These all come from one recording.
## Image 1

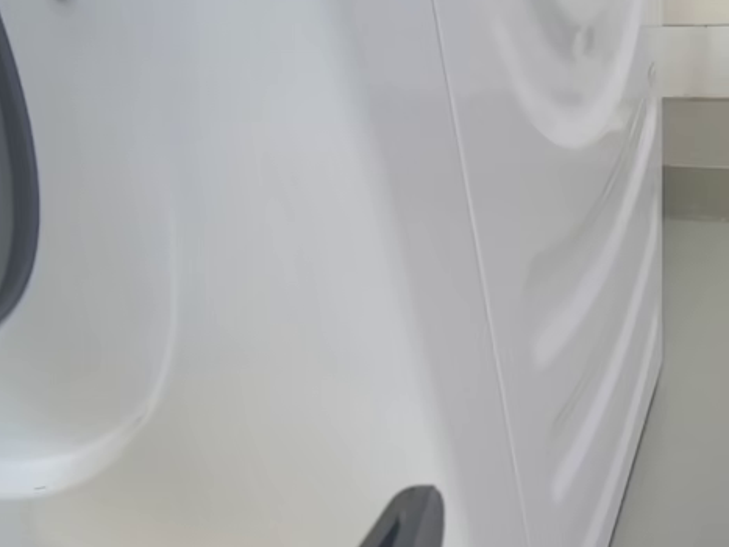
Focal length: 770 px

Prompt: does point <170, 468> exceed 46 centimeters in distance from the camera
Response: Nope

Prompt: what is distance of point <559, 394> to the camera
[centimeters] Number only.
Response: 35.6

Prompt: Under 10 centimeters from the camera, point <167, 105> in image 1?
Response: Nope

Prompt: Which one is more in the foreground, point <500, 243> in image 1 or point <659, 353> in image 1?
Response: point <500, 243> in image 1

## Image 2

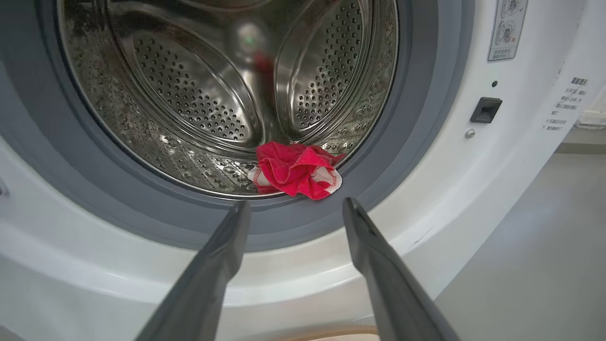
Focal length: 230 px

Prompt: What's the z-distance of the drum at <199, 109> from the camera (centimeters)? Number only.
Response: 43.2

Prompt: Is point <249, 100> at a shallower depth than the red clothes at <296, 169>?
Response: Nope

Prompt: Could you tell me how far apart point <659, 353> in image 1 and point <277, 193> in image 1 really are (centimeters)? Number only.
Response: 50.0

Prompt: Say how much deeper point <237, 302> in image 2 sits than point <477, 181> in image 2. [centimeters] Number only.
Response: 4.6

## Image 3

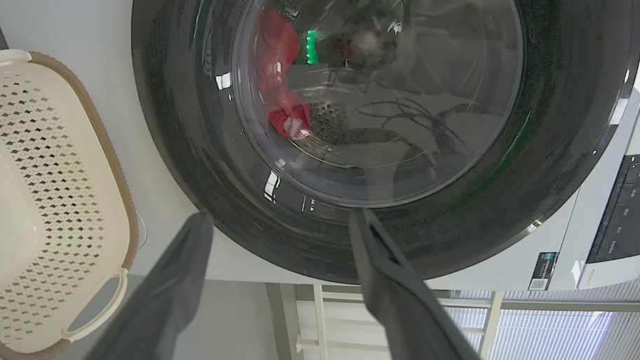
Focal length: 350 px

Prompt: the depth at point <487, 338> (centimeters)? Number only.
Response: 151.0

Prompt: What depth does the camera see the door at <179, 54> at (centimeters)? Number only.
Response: 30.8

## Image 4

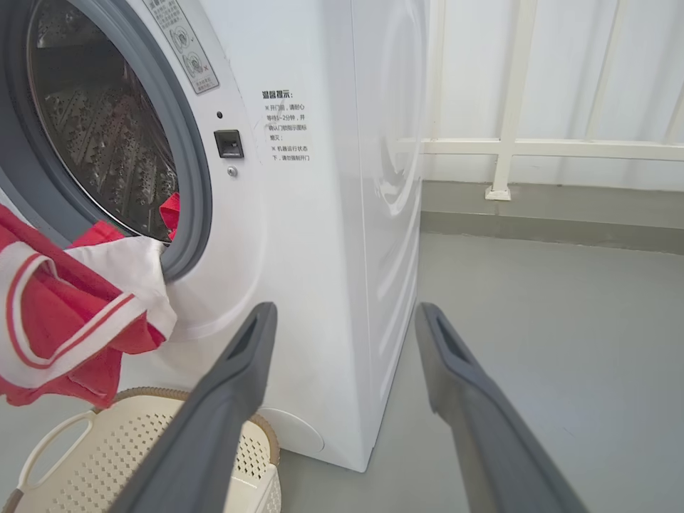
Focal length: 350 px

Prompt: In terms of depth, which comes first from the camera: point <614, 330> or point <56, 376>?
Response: point <56, 376>

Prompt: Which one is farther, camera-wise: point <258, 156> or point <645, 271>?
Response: point <645, 271>

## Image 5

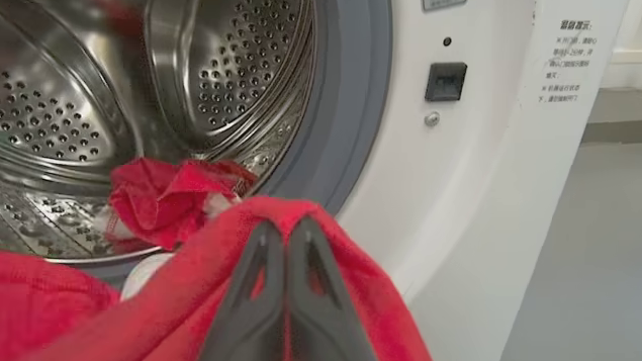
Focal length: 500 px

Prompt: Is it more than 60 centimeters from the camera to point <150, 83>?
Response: Nope

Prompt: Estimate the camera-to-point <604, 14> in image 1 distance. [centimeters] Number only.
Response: 37.3

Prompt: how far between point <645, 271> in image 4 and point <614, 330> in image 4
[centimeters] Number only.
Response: 25.1

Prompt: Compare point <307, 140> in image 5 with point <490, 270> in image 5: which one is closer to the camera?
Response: point <307, 140> in image 5

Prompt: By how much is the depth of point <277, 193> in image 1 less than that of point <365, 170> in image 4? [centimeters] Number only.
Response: 6.1

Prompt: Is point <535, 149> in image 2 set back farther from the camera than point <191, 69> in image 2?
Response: Nope

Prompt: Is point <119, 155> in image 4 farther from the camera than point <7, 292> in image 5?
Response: Yep

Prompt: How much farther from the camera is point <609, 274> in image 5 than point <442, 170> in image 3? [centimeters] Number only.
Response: 47.1

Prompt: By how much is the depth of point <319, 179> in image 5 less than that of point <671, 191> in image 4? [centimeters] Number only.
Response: 63.5

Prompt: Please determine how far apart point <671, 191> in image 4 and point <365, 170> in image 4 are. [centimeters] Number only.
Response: 105.0

